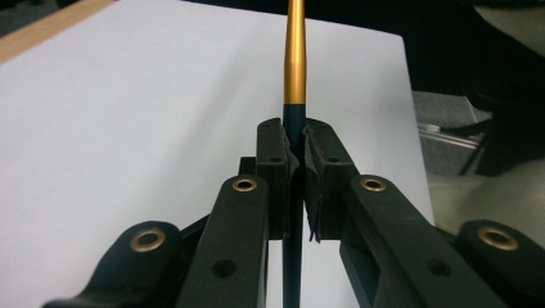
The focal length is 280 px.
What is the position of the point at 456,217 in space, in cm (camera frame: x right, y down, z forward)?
(18.7, 6.4, 28.1)

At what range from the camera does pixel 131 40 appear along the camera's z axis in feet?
1.331

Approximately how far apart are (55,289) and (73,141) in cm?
14.0

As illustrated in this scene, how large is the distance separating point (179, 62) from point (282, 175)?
1.145ft

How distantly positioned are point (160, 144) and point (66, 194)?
8.5 cm

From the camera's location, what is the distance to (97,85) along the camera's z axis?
0.326 m

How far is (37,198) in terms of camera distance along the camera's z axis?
21.9cm

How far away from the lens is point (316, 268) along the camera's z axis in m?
0.195

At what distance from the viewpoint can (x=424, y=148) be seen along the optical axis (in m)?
1.156

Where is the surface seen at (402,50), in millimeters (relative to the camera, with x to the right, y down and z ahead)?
(204, -163, 435)

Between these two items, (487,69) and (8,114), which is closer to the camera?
(8,114)

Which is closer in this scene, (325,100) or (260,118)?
(260,118)

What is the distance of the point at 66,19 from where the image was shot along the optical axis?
18.36 inches

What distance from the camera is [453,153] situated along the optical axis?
113.9 cm

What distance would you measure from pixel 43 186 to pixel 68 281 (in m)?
0.092

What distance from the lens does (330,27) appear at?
18.67 inches

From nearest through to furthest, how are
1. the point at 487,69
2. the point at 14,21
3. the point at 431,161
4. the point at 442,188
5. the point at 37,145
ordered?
the point at 37,145
the point at 442,188
the point at 487,69
the point at 431,161
the point at 14,21

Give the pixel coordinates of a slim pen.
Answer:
[293, 58]
